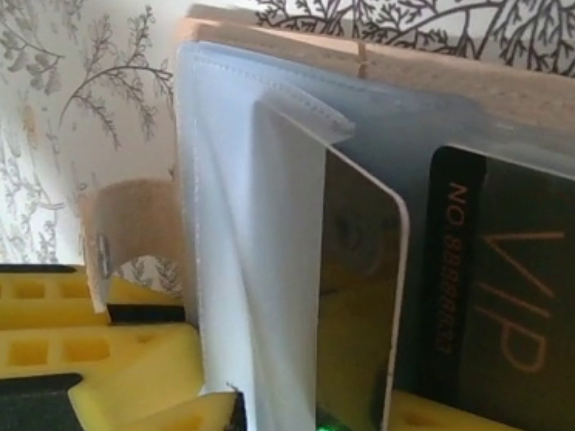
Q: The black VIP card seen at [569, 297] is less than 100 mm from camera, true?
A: Yes
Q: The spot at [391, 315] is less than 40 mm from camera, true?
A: No
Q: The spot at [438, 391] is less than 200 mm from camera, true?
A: Yes
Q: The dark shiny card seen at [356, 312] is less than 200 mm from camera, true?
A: Yes
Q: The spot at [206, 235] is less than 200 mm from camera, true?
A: Yes
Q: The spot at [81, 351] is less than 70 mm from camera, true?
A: No
